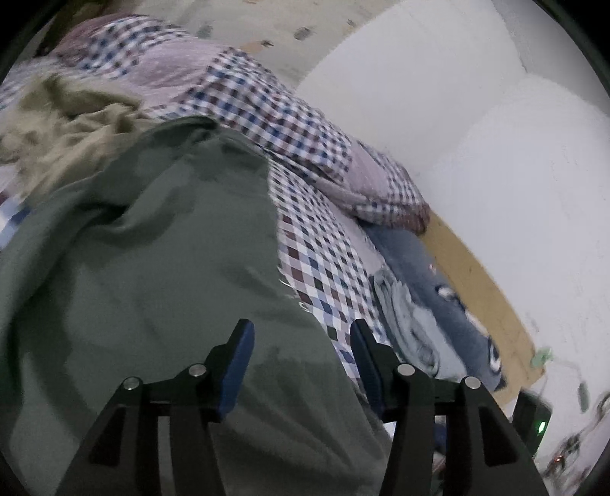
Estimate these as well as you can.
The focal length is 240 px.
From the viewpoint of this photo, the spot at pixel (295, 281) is 35.7 cm away.
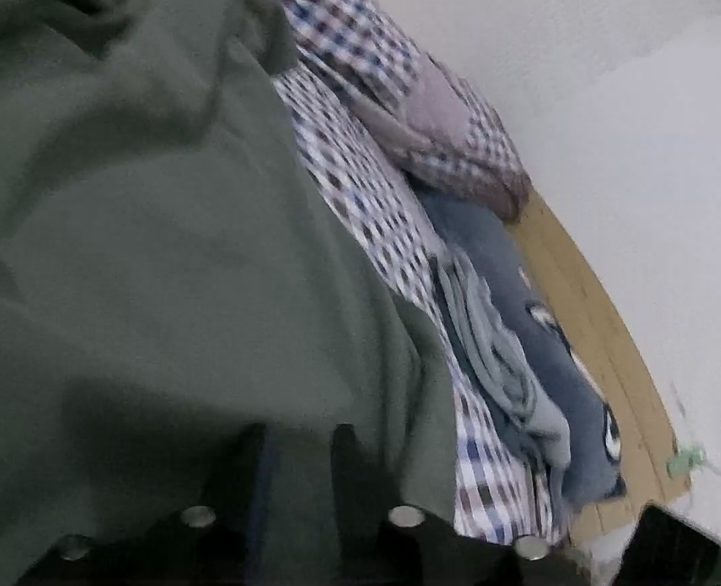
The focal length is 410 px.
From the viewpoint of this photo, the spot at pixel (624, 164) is 132.2 cm away.
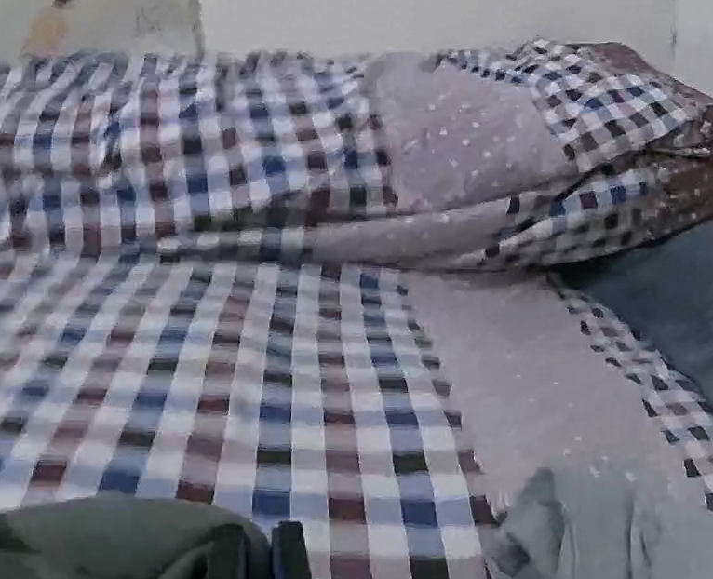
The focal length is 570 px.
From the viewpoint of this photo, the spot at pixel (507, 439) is 44.8 cm away.
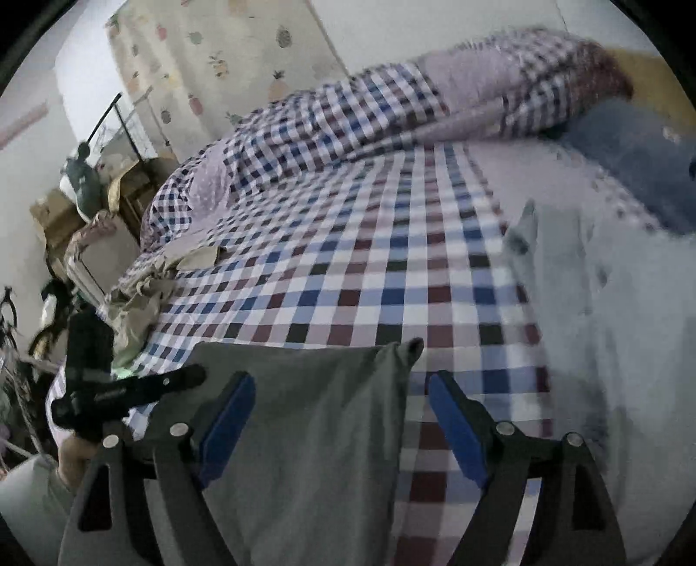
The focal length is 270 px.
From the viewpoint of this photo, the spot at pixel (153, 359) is 35.7 cm away.
